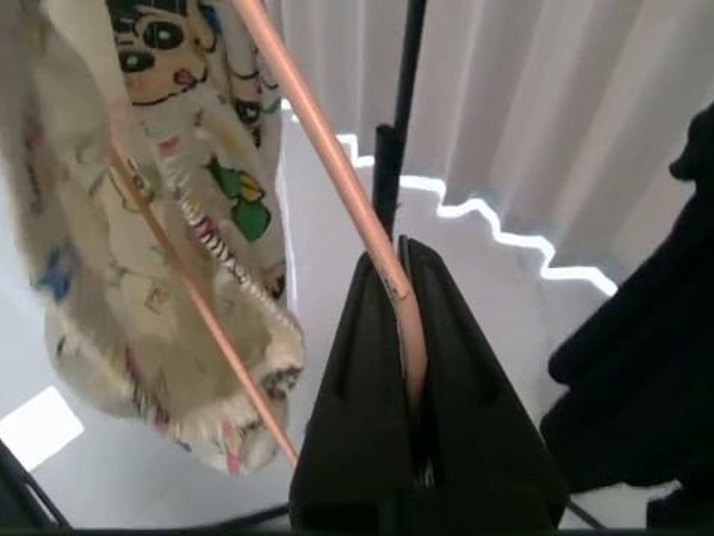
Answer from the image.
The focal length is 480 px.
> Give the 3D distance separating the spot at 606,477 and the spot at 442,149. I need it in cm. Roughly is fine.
around 92 cm
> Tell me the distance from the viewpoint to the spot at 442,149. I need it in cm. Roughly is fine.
around 131 cm
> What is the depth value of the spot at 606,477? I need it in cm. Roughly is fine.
around 62 cm
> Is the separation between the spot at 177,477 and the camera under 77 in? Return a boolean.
true
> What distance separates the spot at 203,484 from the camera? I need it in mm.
around 1073 mm
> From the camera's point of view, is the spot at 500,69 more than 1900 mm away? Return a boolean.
false
